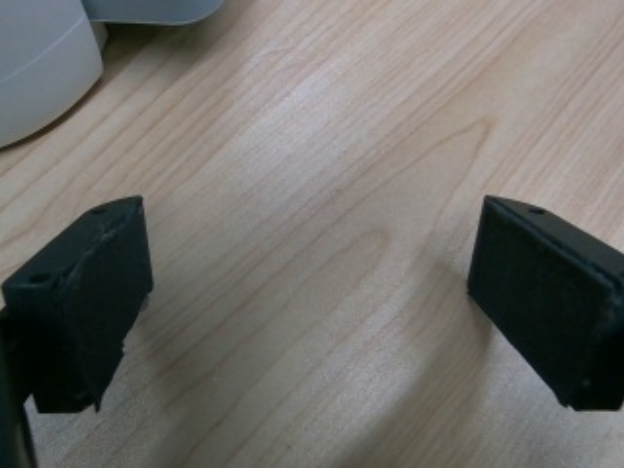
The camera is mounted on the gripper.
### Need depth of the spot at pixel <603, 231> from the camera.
11.6 cm

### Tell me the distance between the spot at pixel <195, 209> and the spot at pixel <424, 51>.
9.0 cm

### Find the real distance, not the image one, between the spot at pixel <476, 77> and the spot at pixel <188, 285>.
10.8 cm

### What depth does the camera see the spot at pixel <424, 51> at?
13.9 cm

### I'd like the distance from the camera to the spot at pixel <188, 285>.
10.1 cm

